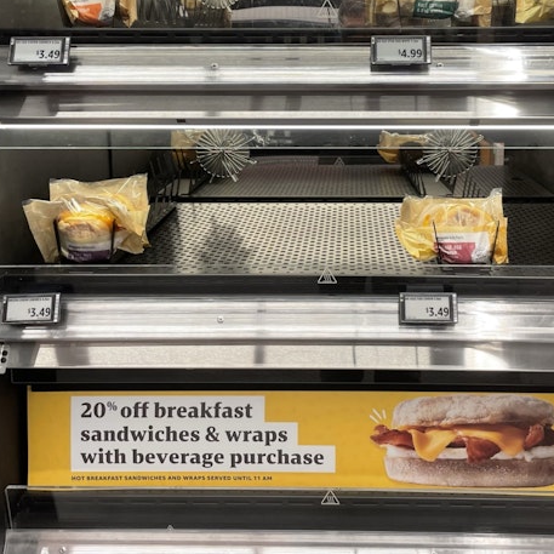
### From the viewpoint of this shot, is the $3.49 price tag near column 39, row 51 under 200cm away?
A. No
B. Yes
B. Yes

### Range to the sandwich in yellow wrapper on lower shelf near column 90, row 218?
A. 58.2cm
B. 116.1cm
B. 116.1cm

### Please verify whether the lens is less than 200cm from the spot at pixel column 32, row 344.
A. Yes
B. No
A. Yes

### Find the depth of the spot at pixel column 51, row 330.
A. 234.2cm
B. 111.2cm
B. 111.2cm

### Distance of the spot at pixel column 7, row 324 from camera < 50cm?
A. No
B. Yes
A. No

